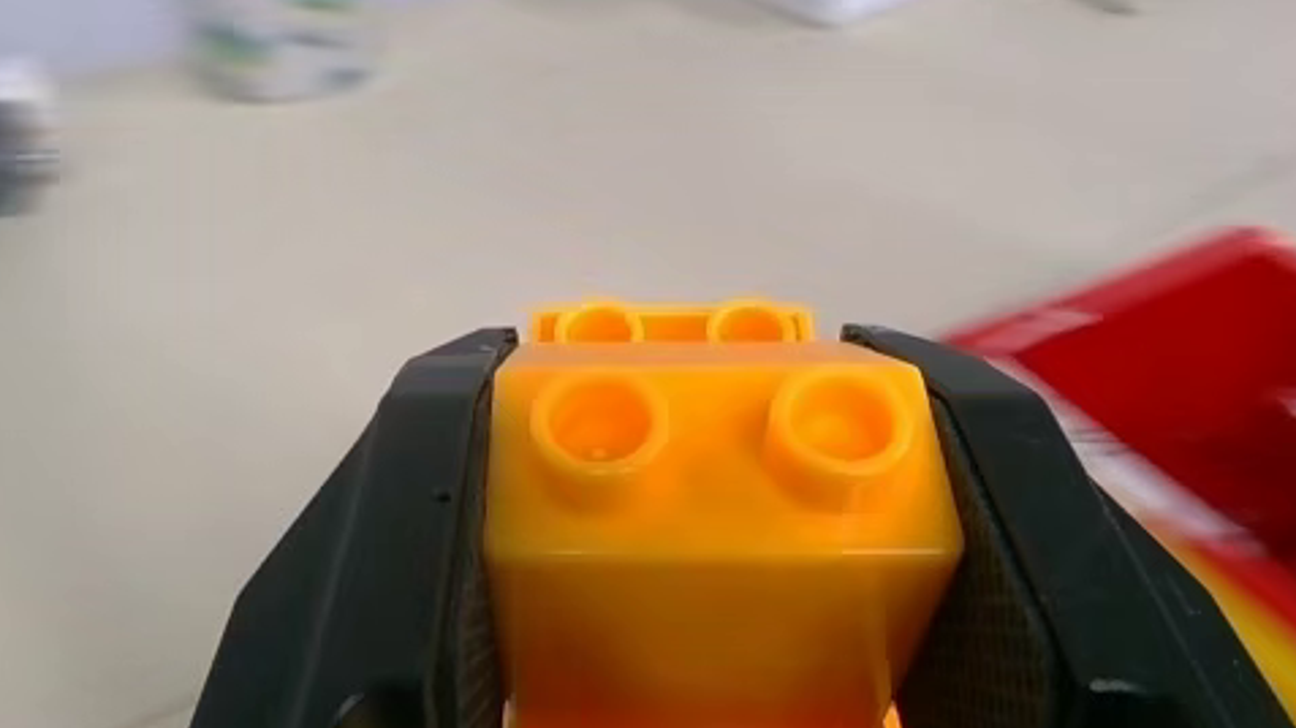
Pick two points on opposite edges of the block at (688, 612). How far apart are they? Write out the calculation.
Actual size ≈ 2.9 cm
Opposite edges: (498, 612), (930, 612)
Size in pixels = 930 - 498 = 432 px
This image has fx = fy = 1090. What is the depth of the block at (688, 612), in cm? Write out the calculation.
Depth = focal length * actual size / size in pixels = 1090 * 2.9 / 432 = 7.3 cm
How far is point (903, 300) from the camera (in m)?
0.397
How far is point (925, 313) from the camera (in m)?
0.389
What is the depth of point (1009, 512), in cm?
6.7
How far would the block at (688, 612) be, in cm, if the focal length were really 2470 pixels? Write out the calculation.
Depth = focal length * actual size / size in pixels = 2470 * 2.9 / 432 = 16.6 cm
